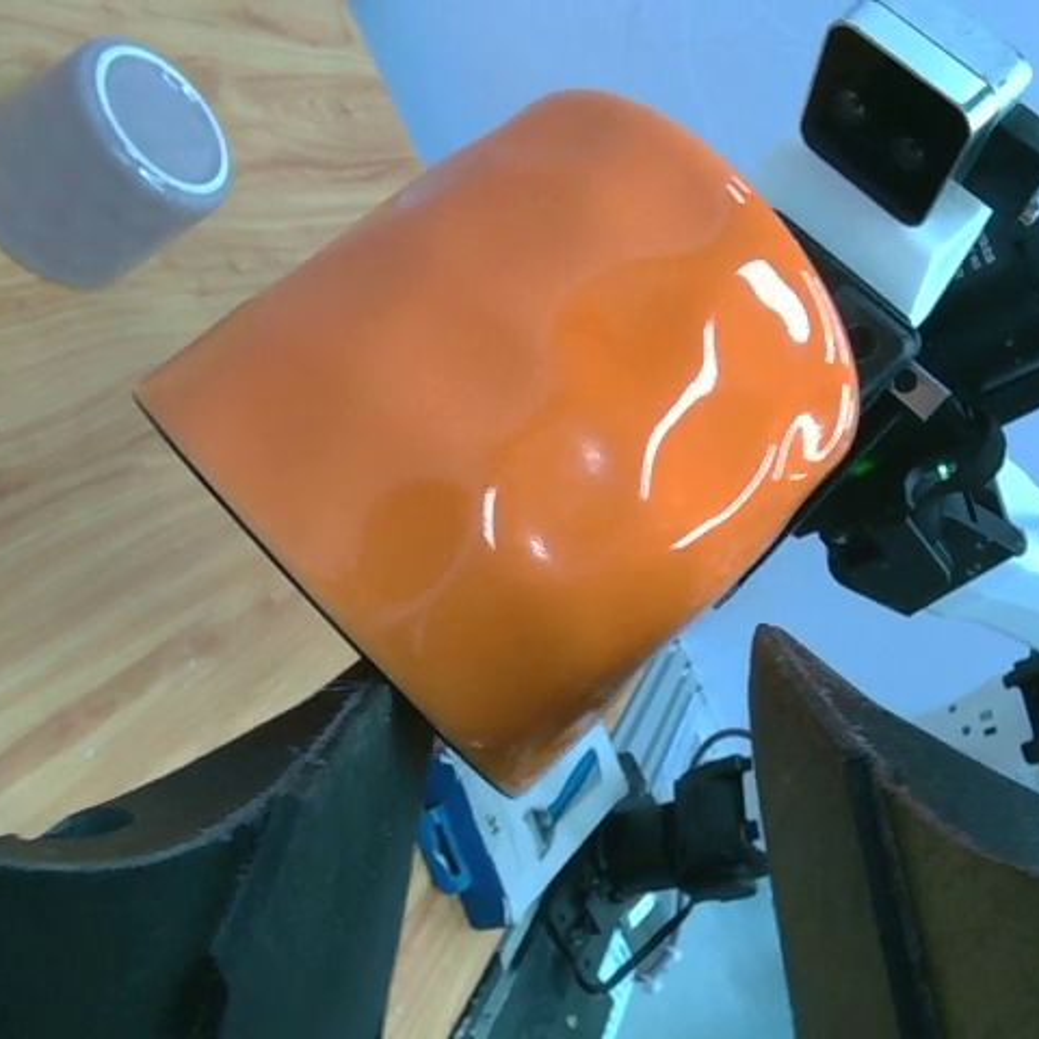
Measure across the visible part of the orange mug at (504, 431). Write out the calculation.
Real span ≈ 7.4 cm
Endpoints: (316, 603), (759, 199)
Span in pixels = sqrt((759 - 316)^2 + (603 - 199)^2) = 600 px
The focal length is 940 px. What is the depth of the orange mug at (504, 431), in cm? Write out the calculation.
Depth = focal length * real span / span in pixels = 940 * 7.4 / 600 = 11.6 cm
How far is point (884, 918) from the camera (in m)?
0.081
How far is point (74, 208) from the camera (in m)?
0.414
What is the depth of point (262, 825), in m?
0.073
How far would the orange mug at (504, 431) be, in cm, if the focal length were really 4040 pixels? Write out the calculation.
Depth = focal length * real span / span in pixels = 4040 * 7.4 / 600 = 49.8 cm
